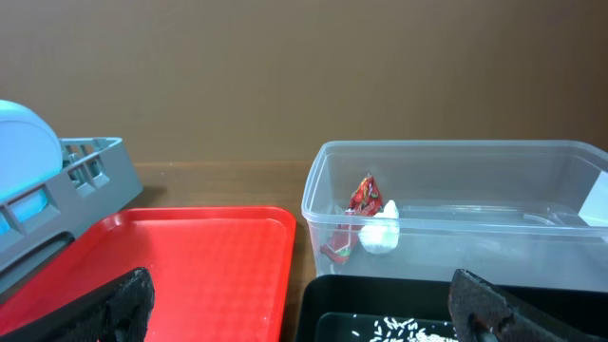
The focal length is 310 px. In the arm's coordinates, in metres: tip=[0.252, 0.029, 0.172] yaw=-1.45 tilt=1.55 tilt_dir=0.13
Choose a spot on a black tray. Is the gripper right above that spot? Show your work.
Black tray: at (364, 295)
Going straight down, the gripper lands: below the image
Gap right in the image ~ 0.047 m
Gap up in the image ~ 0.140 m
Image right, in the arm's axes = (cos(yaw), sin(yaw)) = (cos(-1.45), sin(-1.45)) = (0.121, -0.993)
Image up, in the arm's axes = (-sin(yaw), cos(yaw)) = (0.993, 0.121)
Move = gap right * image right + gap up * image up = 0.047 * (0.121, -0.993) + 0.140 * (0.993, 0.121) = (0.145, -0.030) m
Target = tip + move = (0.252, 0.029) + (0.145, -0.030) = (0.397, -0.001) m
Distance to move = sqrt(0.145**2 + (-0.030)**2) = 0.148 m
Lined up (within 0.02 m)? 0.148 >= 0.02, so no
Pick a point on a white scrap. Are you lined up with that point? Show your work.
White scrap: at (378, 237)
Going straight down, the gripper lands: below the image
Gap right in the image ~ 0.058 m
Gap up in the image ~ 0.143 m
Image right, in the arm's axes = (cos(yaw), sin(yaw)) = (cos(-1.45), sin(-1.45)) = (0.121, -0.993)
Image up, in the arm's axes = (-sin(yaw), cos(yaw)) = (0.993, 0.121)
Move = gap right * image right + gap up * image up = 0.058 * (0.121, -0.993) + 0.143 * (0.993, 0.121) = (0.149, -0.040) m
Target = tip + move = (0.252, 0.029) + (0.149, -0.040) = (0.401, -0.011) m
Distance to move = sqrt(0.149**2 + (-0.040)**2) = 0.154 m
Lined up (within 0.02 m)? 0.154 >= 0.02, so no
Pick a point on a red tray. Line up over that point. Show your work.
Red tray: at (214, 251)
Going straight down, the gripper lands: below the image
Gap right in the image ~ -0.127 m
Gap up in the image ~ 0.239 m
Image right, in the arm's axes = (cos(yaw), sin(yaw)) = (cos(-1.45), sin(-1.45)) = (0.121, -0.993)
Image up, in the arm's axes = (-sin(yaw), cos(yaw)) = (0.993, 0.121)
Move = gap right * image right + gap up * image up = -0.127 * (0.121, -0.993) + 0.239 * (0.993, 0.121) = (0.222, 0.155) m
Target = tip + move = (0.252, 0.029) + (0.222, 0.155) = (0.474, 0.184) m
Distance to move = sqrt(0.222**2 + 0.155**2) = 0.271 m
Lined up before the move (within 0.02 m)? 0.271 >= 0.02, so no
